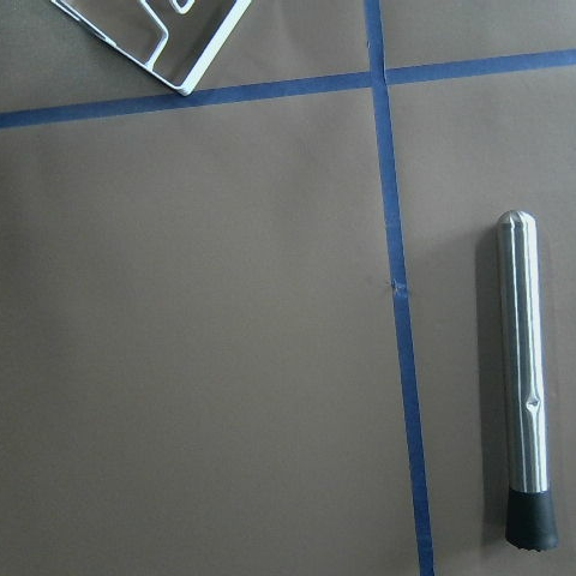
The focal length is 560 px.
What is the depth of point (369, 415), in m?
0.36
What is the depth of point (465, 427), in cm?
36.4
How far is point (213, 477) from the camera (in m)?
0.37
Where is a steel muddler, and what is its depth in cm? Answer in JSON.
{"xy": [527, 397], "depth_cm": 34.3}
